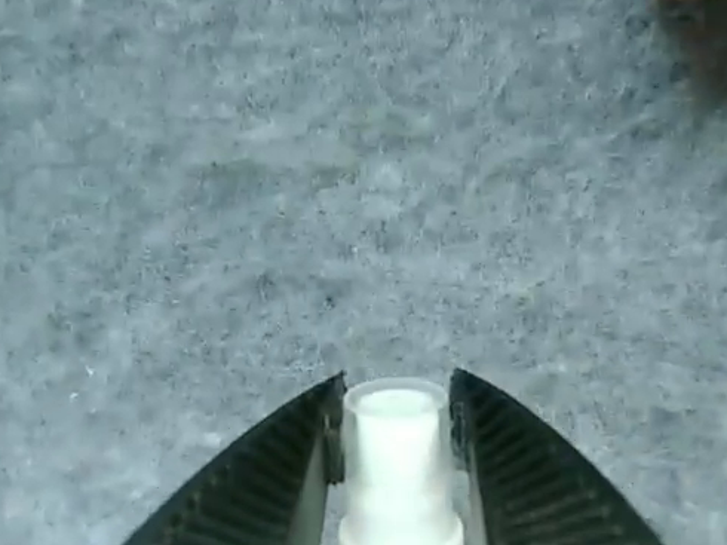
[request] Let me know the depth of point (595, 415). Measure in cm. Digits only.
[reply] 15.2
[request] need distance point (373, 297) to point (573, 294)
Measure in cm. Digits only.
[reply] 4.6
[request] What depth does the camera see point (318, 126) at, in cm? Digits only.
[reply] 15.1
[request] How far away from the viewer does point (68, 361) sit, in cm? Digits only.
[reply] 16.6
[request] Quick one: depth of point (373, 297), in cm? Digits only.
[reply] 15.5
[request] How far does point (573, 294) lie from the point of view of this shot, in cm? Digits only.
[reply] 14.9
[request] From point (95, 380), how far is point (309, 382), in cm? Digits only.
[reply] 5.2
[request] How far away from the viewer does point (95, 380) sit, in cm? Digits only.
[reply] 16.6
